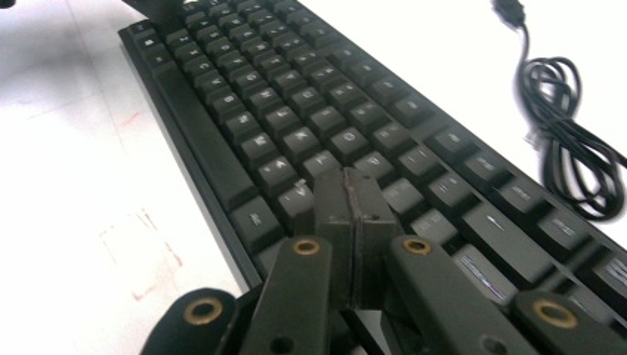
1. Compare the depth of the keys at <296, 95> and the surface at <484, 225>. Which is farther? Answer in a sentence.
Given the keys at <296, 95> and the surface at <484, 225>, the farther one from the lens is the keys at <296, 95>.
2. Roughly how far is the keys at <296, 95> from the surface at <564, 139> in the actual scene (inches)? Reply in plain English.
Straight-line distance, the keys at <296, 95> to the surface at <564, 139>: 5.6 inches.
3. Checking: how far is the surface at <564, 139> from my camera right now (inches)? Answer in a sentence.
The depth of the surface at <564, 139> is 6.5 inches.
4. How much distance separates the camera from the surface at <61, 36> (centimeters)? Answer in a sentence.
In camera coordinates, the surface at <61, 36> has a depth of 26.2 centimeters.
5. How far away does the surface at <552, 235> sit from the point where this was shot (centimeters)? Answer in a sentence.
From where the picture was taken, the surface at <552, 235> is about 12.3 centimeters away.
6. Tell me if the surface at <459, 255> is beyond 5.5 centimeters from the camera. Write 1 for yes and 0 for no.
1
